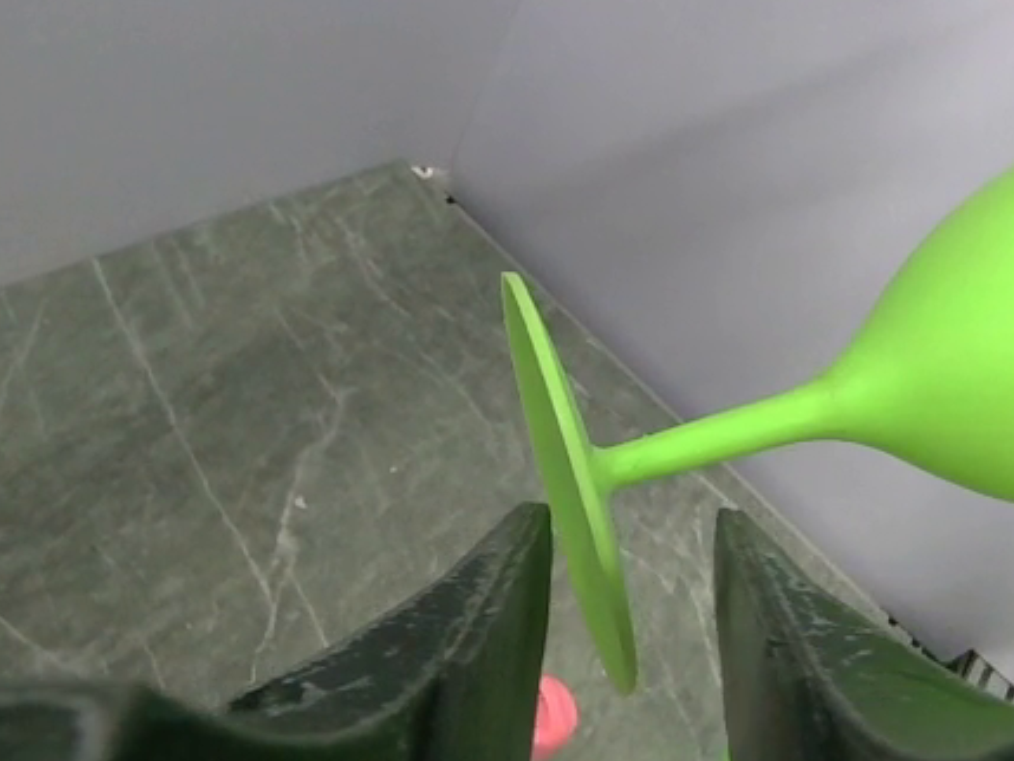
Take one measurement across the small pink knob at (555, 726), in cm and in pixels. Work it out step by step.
True size ~ 3.8 cm
Edge pixels: (553, 752), (560, 681)
Size in pixels = sqrt((560 - 553)**2 + (752 - 681)**2) = 71 px
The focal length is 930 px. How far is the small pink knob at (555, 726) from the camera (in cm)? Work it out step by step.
Distance from the camera = focal length * true size / size in pixels = 930 * 3.8 / 71 = 49.8 cm
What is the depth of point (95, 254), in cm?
69.4
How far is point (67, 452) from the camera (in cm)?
59.5
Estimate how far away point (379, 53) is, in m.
0.762
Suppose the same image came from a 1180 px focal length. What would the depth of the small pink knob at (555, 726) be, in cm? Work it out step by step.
Distance from the camera = focal length * true size / size in pixels = 1180 * 3.8 / 71 = 63.2 cm
